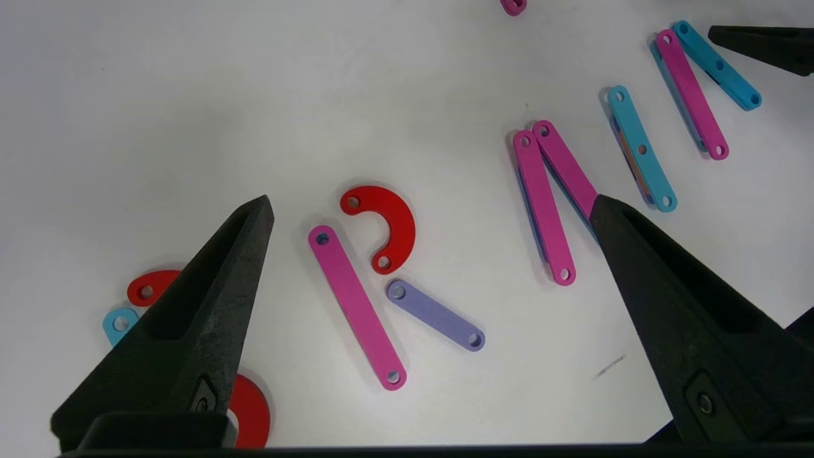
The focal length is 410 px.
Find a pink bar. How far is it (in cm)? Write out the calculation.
Pixel: (323, 240)
Edges: (315, 227), (398, 388)
Size in the image = √((398 - 315)² + (388 - 227)²) = 181 px
Physical size ≈ 13.1 cm
Depth = focal length · physical size / size in the image = 410 · 13.1 / 181 = 29.7 cm
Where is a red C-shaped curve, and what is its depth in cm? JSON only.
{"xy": [374, 199], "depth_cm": 30.7}
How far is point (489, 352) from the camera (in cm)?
32.4
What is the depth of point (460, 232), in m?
0.325
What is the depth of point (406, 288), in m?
0.308
